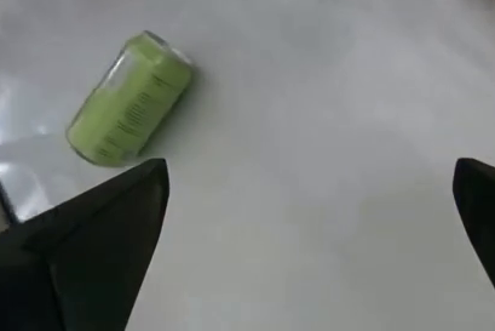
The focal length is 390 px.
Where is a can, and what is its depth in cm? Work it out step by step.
Location: (147, 80)
Edge pixels: (89, 160), (169, 46)
Size in pixels = sqrt((169 - 89)^2 + (160 - 46)^2) = 139 px
Actual size: about 12.2 cm
Distance from the camera = focal length * actual size / size in pixels = 390 * 12.2 / 139 = 34.2 cm
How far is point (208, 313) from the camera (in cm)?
33.9
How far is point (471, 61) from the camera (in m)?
0.30
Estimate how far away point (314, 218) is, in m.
0.32
